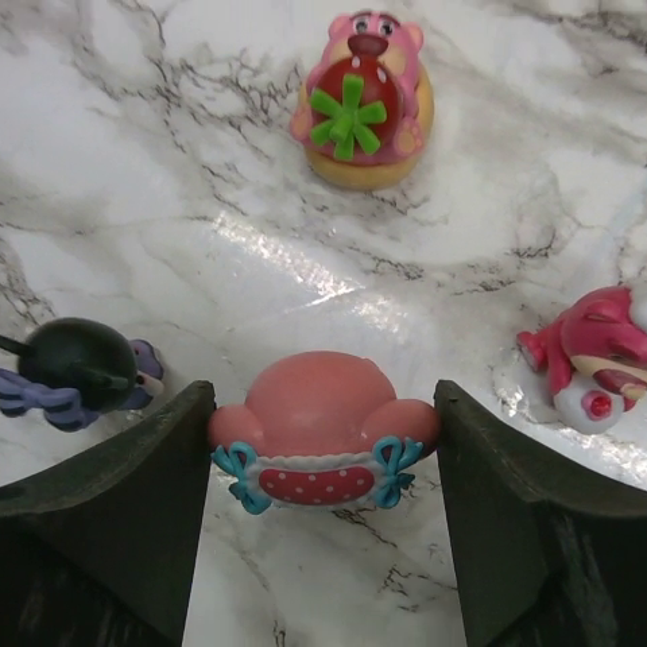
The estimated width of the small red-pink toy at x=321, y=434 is 39 millimetres.
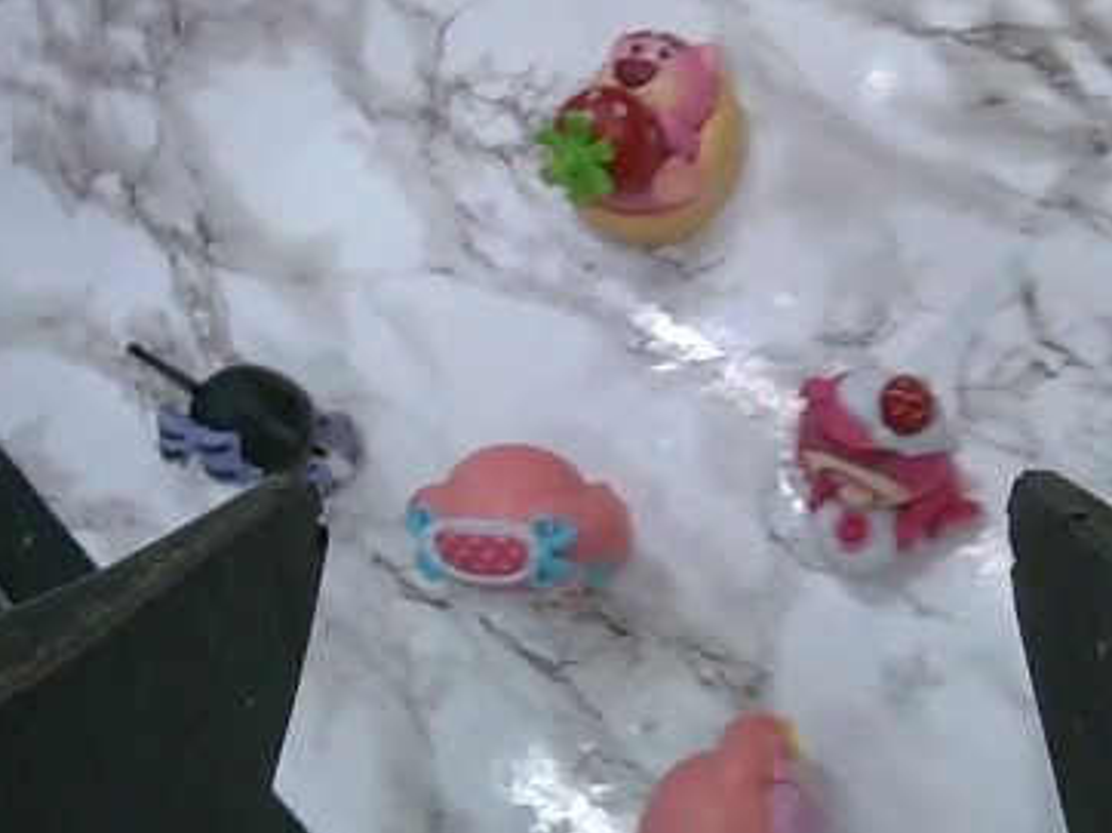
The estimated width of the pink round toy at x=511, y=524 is 36 millimetres.
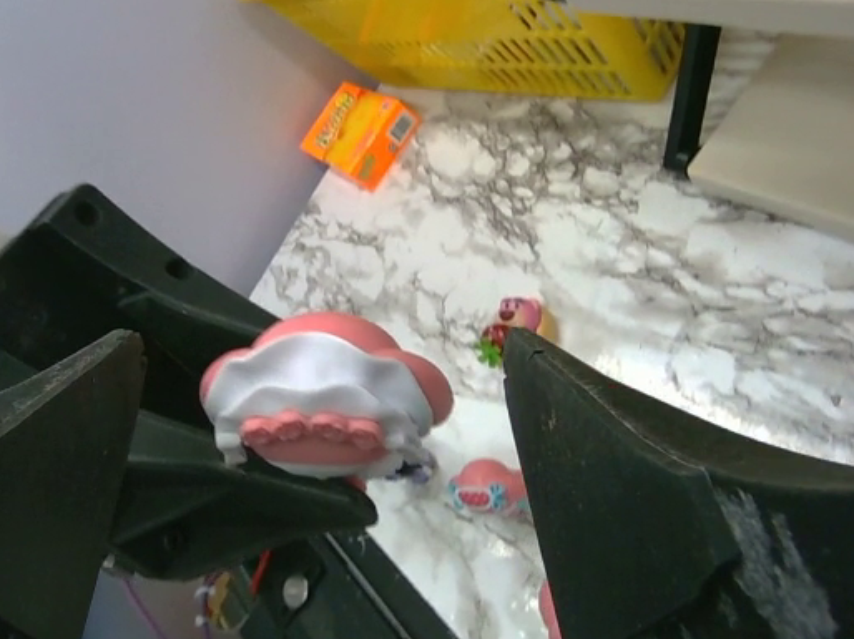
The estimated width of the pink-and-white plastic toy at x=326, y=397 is 40 millimetres.
